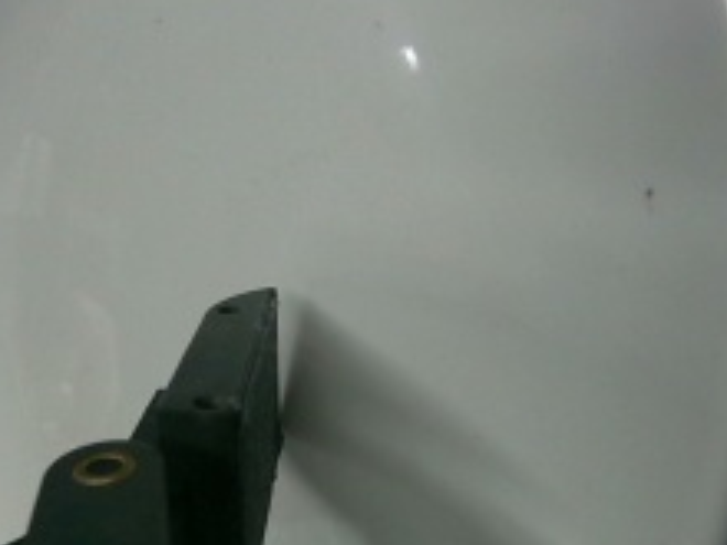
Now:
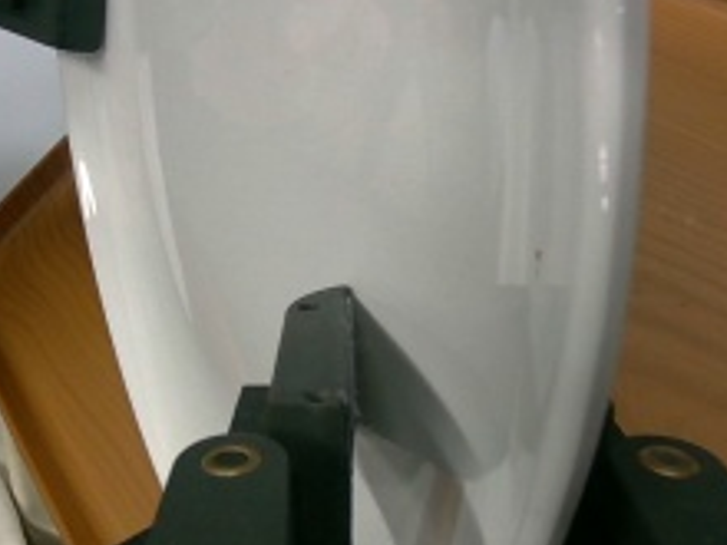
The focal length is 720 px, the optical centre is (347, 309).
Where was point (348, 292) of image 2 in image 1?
moved
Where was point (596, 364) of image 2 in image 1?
moved
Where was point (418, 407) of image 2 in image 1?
moved
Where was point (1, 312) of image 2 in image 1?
out of view
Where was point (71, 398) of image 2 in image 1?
out of view
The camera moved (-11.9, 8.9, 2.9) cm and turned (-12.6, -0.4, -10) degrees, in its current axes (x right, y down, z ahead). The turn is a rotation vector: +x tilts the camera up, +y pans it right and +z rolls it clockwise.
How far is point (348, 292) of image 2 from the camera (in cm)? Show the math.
Match in image 1: it moved, so can't triangulate
Depth by eye ~ 10.6 cm
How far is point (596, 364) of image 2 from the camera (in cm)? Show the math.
Match in image 1: it moved, so can't triangulate
Depth by eye ~ 6.0 cm
